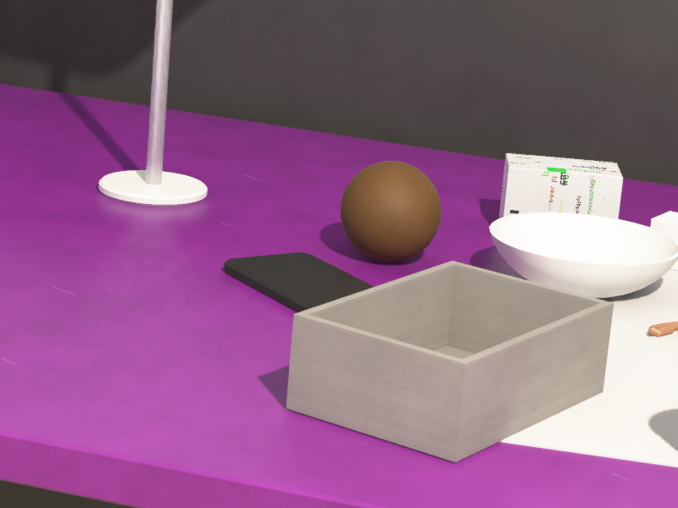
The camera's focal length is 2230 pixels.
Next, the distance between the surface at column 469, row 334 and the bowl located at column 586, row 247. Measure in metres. Roughly 0.25 m in a straight line.
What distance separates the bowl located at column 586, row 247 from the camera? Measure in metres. It's 1.63 m away.
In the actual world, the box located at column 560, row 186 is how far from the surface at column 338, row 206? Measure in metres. About 0.18 m.
